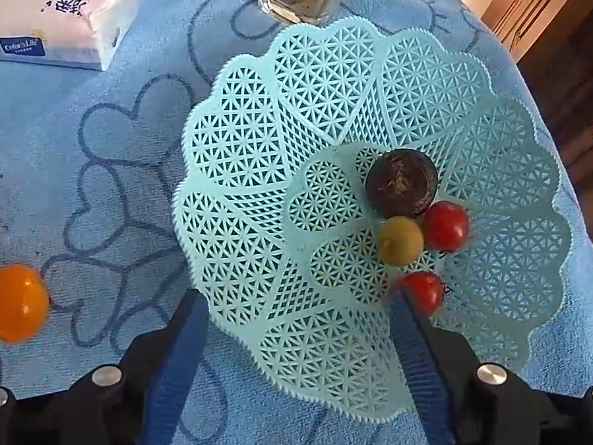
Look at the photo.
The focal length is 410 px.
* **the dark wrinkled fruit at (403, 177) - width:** 4.2 cm
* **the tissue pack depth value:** 20.0 cm
